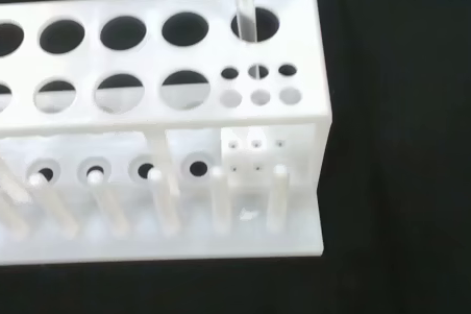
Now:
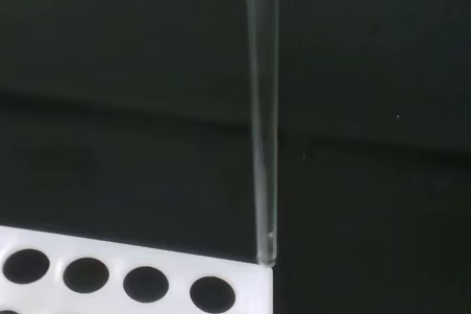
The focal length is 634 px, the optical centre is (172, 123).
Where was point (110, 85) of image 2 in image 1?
out of view
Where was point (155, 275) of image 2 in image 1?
[194, 19]
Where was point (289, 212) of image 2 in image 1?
out of view
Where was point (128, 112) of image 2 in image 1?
out of view
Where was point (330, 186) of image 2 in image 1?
out of view
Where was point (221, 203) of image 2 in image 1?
out of view
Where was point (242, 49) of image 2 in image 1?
out of view
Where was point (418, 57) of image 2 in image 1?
out of view
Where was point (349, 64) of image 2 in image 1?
out of view
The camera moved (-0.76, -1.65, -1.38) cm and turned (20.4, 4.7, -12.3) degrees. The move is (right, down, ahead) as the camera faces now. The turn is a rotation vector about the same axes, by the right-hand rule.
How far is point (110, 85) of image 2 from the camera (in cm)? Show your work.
Match in image 1: out of view, so can't triangulate
Depth by eye ≈ 54.8 cm
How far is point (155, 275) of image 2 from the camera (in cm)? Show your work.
Match in image 1: (194, 19)
Lens distortion: small
Without the rotation = (194, 19) rotated by (-20.4, -4.7, 12.3) degrees = (139, 247)
Disparity in y = 247 - 275 = -28 px
Pixels from centre = 247 - 123 = 124 px
Depth = (focal length × move down - pixels from centre × move ahead) / disparity = (634 × (-1.65) - 124 × (-1.38)) / (-28) = (-1046.1 - (-171.12)) / (-28) = -874.98 / (-28) = 31.2 cm
